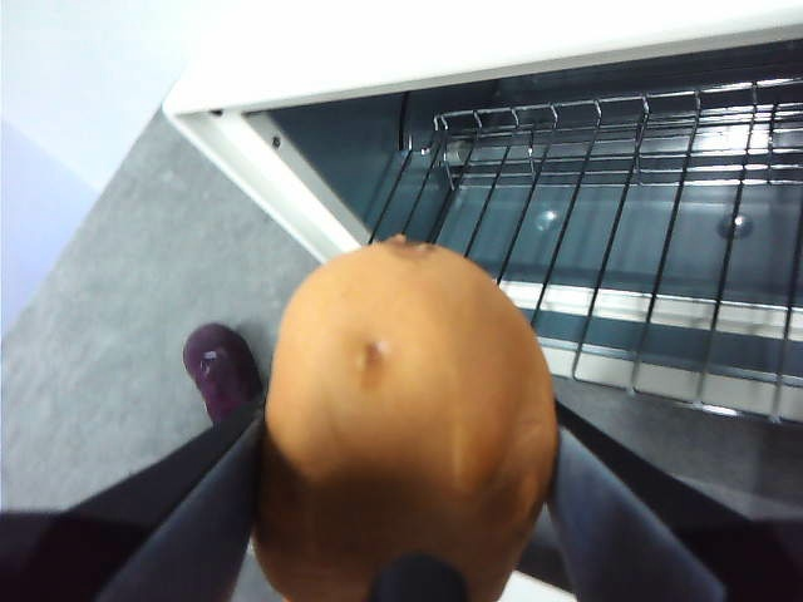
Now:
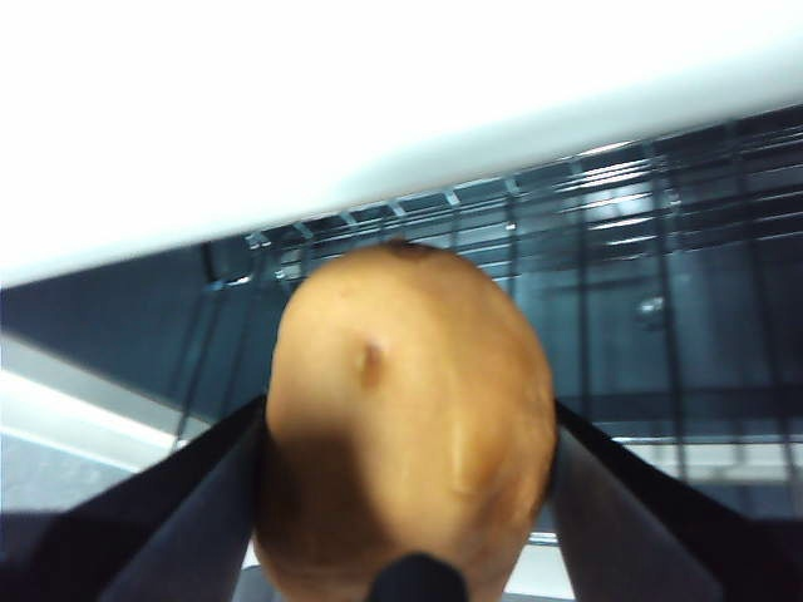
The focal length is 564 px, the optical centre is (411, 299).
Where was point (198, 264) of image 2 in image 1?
[394, 135]
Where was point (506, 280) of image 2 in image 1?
[622, 187]
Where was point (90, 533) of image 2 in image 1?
on the gripper
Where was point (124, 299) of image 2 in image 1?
[350, 146]
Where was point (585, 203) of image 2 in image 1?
[697, 135]
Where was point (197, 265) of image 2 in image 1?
[393, 136]
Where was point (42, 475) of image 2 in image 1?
[227, 288]
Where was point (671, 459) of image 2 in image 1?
[714, 316]
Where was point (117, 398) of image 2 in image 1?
[338, 209]
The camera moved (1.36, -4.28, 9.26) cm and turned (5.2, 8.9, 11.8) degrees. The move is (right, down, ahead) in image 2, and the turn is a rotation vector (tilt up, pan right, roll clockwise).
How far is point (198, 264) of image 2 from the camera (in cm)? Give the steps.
Same point in image 1: (394, 135)
Lens distortion: small
With the camera's turn undone = (394, 135) rotated by (-5.2, -8.9, -11.8) degrees = (279, 202)
Parallax in x = 279 − 198 = 81 px
Pixels from centre = 279 − 411 = -132 px
Depth = (focal length × move right − pixels from centre × move ahead) ÷ parallax = (564 × 1.36 − (-132) × 9.26) ÷ 81 = (767.04 − (-1222.32)) ÷ 81 = 1989.36 ÷ 81 = 24.6 cm
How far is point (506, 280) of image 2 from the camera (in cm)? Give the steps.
Same point in image 1: (622, 187)
Lens distortion: small
With the camera's turn undone = (622, 187) rotated by (-5.2, -8.9, -11.8) degrees = (505, 213)
Parallax in y = 213 − 280 = -67 px
Pixels from centre = 213 − 299 = -86 px
Depth = (focal length × move down − pixels from centre × move ahead) ÷ parallax = (564 × (-4.28) − (-86) × 9.26) ÷ (-67) = (-2413.92 − (-796.36)) ÷ (-67) = -1617.56 ÷ (-67) = 24.1 cm
